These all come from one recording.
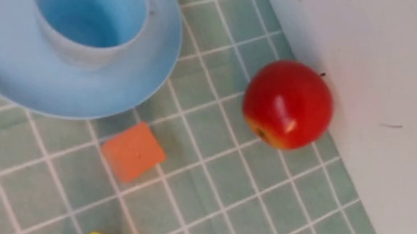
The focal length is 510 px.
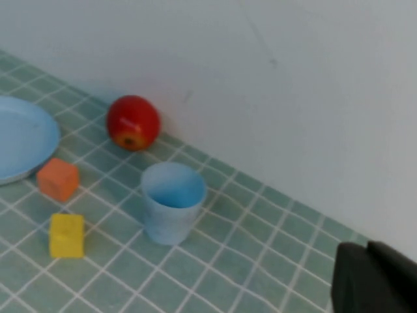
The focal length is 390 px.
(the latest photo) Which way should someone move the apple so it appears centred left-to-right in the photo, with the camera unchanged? Right
